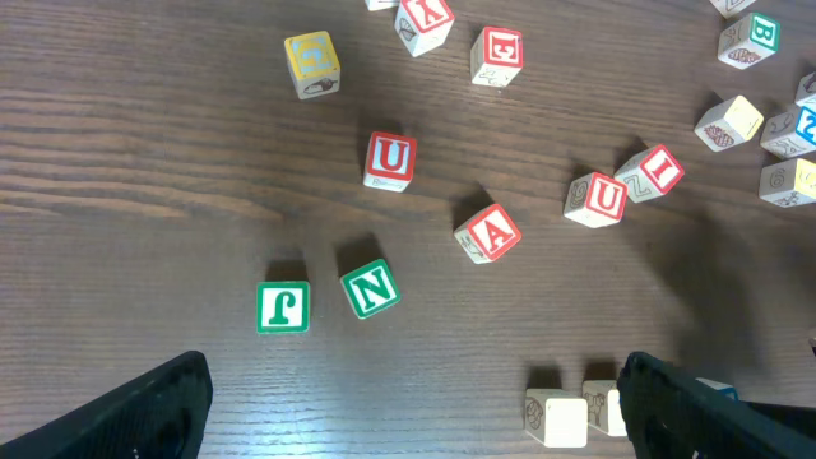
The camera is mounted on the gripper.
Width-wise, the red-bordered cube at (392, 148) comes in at 31 millimetres.
